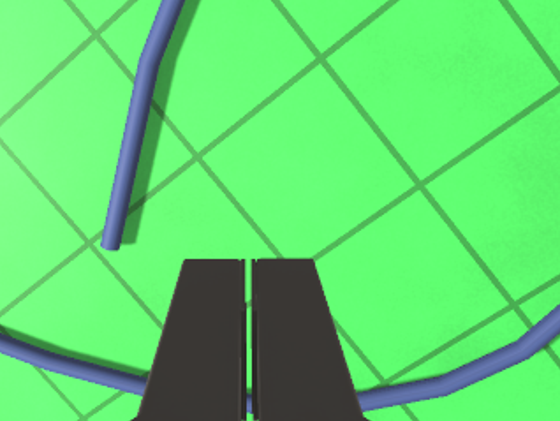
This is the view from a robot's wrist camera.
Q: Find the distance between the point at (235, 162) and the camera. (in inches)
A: 7.2 in
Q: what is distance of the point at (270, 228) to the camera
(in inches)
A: 7.4 in
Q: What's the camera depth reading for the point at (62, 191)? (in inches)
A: 7.5 in
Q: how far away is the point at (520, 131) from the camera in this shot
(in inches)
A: 6.9 in
